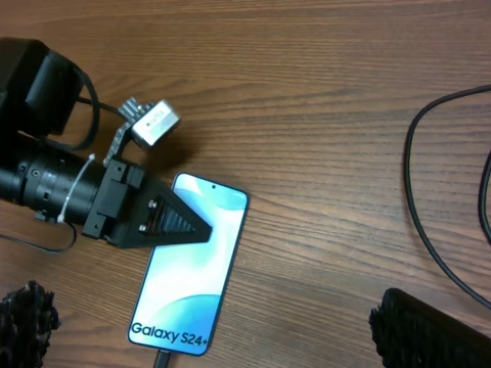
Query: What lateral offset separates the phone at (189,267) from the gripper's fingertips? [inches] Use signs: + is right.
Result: -1.2
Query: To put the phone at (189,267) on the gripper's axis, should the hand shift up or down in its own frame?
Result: down
